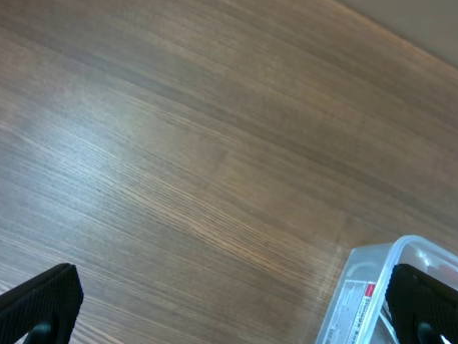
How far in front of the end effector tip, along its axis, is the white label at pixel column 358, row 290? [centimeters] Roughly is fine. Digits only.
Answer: 15
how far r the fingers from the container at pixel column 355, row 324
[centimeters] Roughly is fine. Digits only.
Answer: 24
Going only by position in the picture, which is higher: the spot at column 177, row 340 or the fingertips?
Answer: the fingertips
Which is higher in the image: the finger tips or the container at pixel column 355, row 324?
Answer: the finger tips
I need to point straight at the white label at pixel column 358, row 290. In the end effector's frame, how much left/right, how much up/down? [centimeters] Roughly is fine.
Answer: 12 right, 17 down
